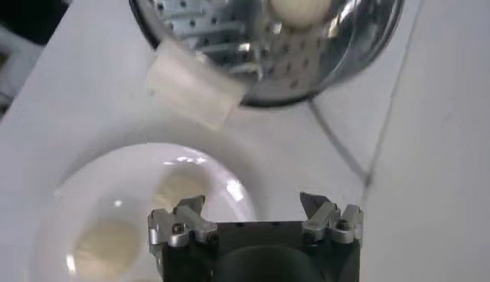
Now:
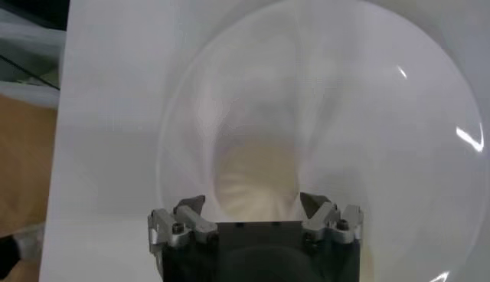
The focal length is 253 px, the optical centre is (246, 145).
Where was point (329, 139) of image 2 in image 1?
hidden
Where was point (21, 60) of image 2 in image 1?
out of view
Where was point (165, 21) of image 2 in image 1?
[85, 123]
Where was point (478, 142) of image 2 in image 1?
hidden
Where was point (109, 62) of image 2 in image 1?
[32, 138]
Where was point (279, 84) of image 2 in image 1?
[147, 188]
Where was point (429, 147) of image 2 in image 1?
hidden
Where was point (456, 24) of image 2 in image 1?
[273, 180]
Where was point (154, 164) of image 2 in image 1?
[37, 217]
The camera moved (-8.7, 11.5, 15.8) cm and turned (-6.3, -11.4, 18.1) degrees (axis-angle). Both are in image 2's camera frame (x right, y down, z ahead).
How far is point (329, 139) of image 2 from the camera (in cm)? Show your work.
Same point in image 1: hidden, so can't triangulate
Depth ≈ 26.1 cm
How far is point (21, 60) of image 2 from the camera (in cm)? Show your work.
Same point in image 1: out of view, so can't triangulate
Depth ≈ 77.3 cm
